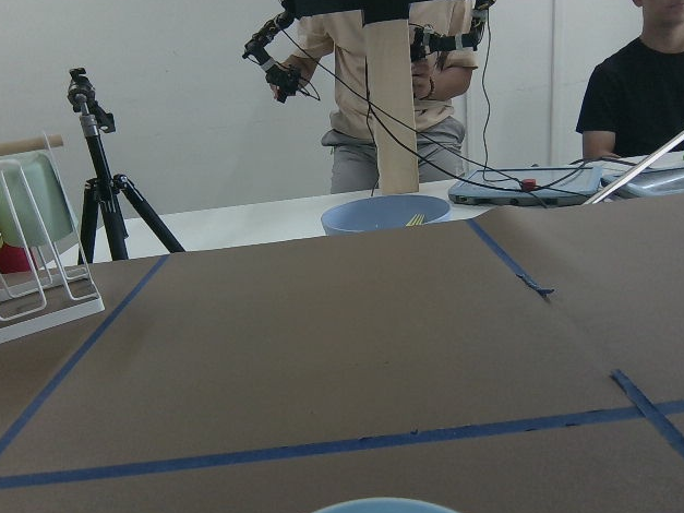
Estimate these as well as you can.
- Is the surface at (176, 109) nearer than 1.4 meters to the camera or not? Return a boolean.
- False
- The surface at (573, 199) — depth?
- Around 0.987 meters.
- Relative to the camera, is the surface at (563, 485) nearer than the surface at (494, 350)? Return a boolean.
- True
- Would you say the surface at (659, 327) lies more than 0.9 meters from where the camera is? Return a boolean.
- False
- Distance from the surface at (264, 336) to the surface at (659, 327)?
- I get 0.305 meters.
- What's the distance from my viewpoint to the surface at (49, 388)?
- Around 0.392 meters.
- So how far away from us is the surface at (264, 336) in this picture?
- 0.431 meters, roughly.
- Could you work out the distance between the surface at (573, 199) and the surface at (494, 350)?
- Best guess: 0.727 meters.
